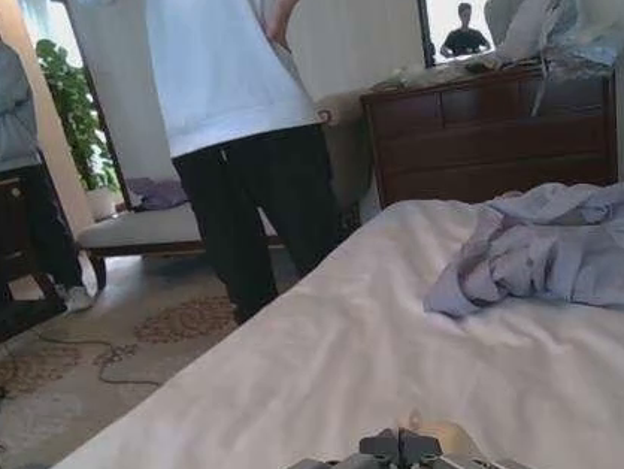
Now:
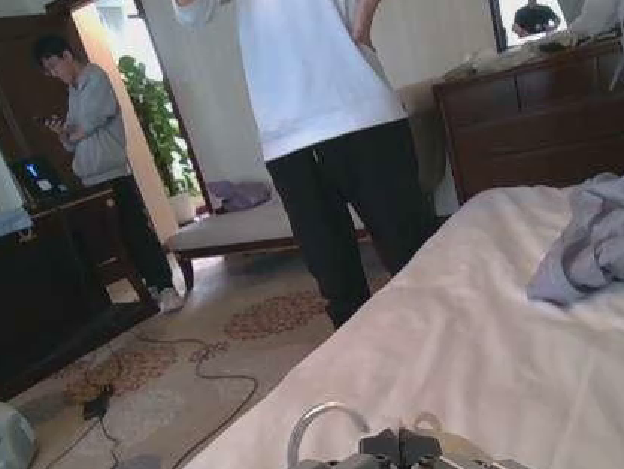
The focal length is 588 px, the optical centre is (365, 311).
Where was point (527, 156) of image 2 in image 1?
[450, 172]
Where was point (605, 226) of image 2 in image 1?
[504, 241]
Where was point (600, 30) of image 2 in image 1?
[522, 56]
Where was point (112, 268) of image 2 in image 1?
[16, 263]
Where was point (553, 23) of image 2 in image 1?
[483, 47]
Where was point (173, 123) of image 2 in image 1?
[94, 114]
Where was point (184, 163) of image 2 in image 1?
[104, 157]
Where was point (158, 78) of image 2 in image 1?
[79, 65]
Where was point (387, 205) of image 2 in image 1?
[297, 210]
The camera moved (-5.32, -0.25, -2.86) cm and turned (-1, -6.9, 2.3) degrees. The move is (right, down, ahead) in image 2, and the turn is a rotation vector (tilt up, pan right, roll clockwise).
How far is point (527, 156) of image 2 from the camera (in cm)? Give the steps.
In image 1: (450, 172)
Lens distortion: small
With the camera's turn undone = (450, 172) rotated by (1, 6.9, -2.3) degrees = (518, 153)
Shift in x = 518 - 527 = -9 px, too small to triangulate
Depth by eye: about 279.2 cm
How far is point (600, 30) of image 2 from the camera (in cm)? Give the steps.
In image 1: (522, 56)
Lens distortion: small
With the camera's turn undone = (522, 56) rotated by (1, 6.9, -2.3) degrees = (591, 25)
Shift in x = 591 - 600 = -9 px, too small to triangulate
Depth by eye: about 249.2 cm
